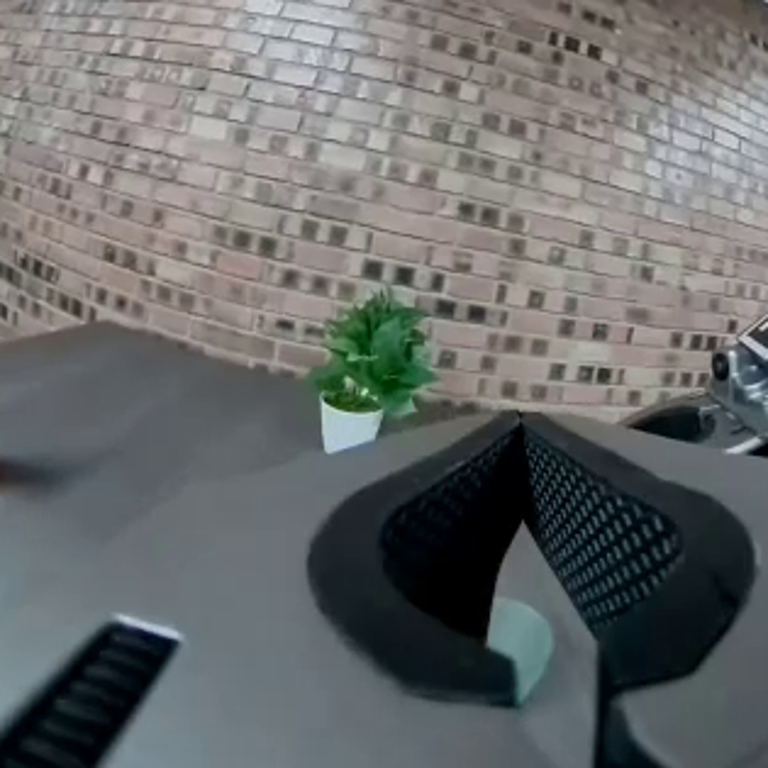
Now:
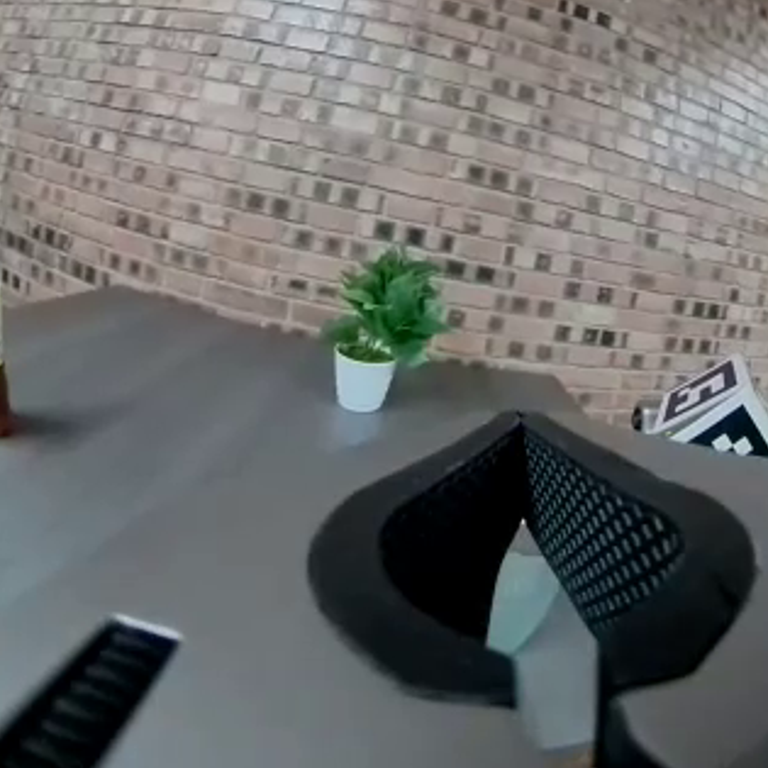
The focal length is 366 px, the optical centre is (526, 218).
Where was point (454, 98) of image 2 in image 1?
[444, 134]
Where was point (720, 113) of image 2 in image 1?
[713, 142]
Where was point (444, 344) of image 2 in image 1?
[435, 387]
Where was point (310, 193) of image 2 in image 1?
[298, 231]
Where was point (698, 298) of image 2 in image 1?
[695, 331]
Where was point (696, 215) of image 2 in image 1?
[691, 247]
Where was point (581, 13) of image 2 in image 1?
[572, 45]
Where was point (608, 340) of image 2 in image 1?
[604, 376]
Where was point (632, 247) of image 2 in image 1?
[627, 281]
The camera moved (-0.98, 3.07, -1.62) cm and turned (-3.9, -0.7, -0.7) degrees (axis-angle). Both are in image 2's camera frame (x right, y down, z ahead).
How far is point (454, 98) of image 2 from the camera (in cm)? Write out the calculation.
Match in image 1: (444, 134)
Lens distortion: small
With the camera's turn undone = (444, 134) rotated by (3.9, 0.7, 0.7) degrees = (448, 107)
Disparity in y = 107 - 98 = 9 px, too small to triangulate
Depth by eye ~ 88.1 cm
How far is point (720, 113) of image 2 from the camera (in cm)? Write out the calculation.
Match in image 1: (713, 142)
Lens distortion: too large to triangulate
Depth by eye ~ 109.4 cm
